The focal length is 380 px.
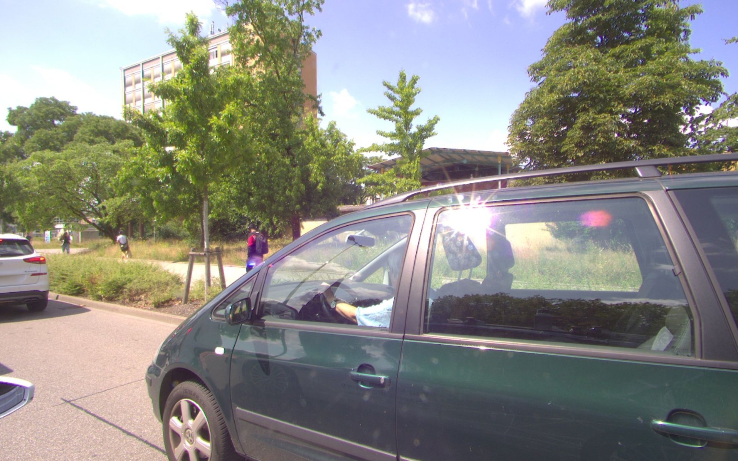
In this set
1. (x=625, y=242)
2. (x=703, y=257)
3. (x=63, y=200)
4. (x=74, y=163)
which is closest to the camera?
(x=703, y=257)

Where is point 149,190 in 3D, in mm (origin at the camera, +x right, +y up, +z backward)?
(-10744, 1903, -18607)

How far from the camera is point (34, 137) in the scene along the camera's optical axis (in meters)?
52.4

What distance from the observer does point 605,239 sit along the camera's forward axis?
4.57 feet

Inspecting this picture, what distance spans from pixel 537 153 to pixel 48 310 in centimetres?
1493

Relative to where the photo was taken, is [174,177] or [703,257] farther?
[174,177]

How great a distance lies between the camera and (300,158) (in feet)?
64.8

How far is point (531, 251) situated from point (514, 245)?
7 centimetres

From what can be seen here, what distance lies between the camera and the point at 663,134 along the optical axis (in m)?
12.5

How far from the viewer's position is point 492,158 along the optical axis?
1706 inches

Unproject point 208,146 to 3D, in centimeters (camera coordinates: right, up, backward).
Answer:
(-353, 177, -838)

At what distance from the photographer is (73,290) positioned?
9939 mm

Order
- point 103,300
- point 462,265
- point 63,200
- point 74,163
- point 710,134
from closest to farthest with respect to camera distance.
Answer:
point 462,265 < point 103,300 < point 710,134 < point 74,163 < point 63,200

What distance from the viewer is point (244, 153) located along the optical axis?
8.35 metres

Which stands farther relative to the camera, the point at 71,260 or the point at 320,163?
the point at 320,163

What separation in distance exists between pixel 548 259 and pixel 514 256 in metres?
0.12

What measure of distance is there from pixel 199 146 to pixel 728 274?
27.8ft

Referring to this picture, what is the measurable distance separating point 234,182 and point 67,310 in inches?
505

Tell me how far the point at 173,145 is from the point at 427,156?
36.4 ft

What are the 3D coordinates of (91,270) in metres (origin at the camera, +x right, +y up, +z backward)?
(-7.28, -1.01, -9.92)

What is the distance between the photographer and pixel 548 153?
1466 centimetres

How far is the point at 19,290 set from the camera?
7421 millimetres

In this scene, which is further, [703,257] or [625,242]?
[625,242]
